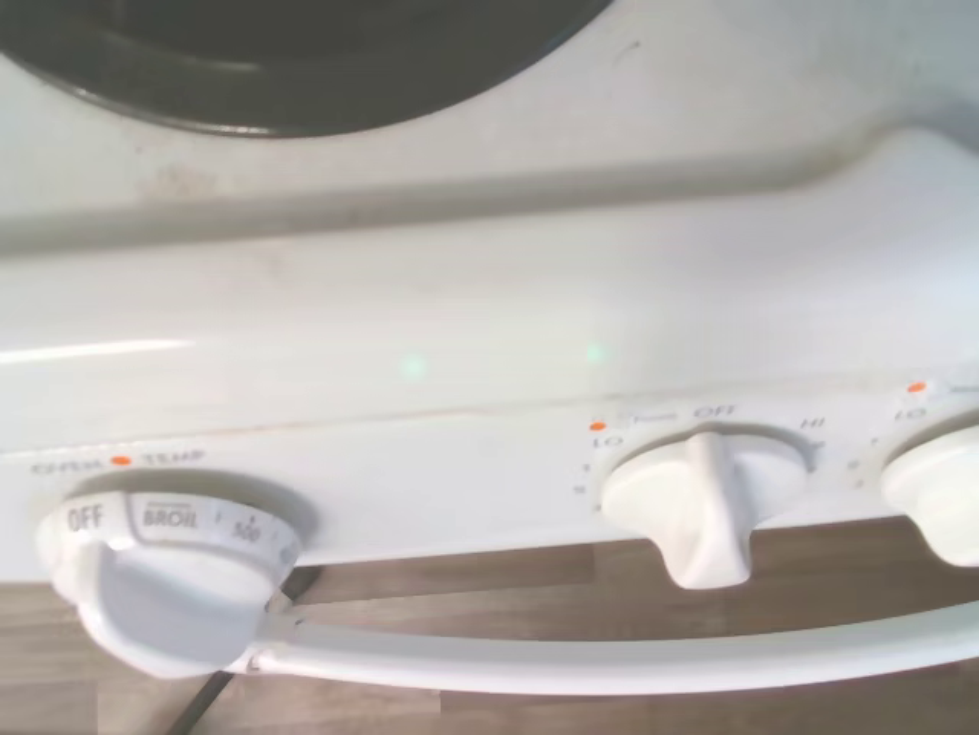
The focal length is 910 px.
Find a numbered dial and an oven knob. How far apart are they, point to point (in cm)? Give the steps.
Numbered dial: at (172, 574), depth ≈ 20.7 cm
Oven knob: at (695, 496), depth ≈ 20.7 cm
Difference across the image ≈ 11.9 cm
Depth difference = 20.7 - 20.7 = 0.0 cm
Distance = √(difference across the image² + depth difference²) = √(11.9² + 0.0²) = 11.9 cm
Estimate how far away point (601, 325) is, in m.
0.179
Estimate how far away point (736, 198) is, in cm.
17.5
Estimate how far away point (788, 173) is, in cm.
18.5
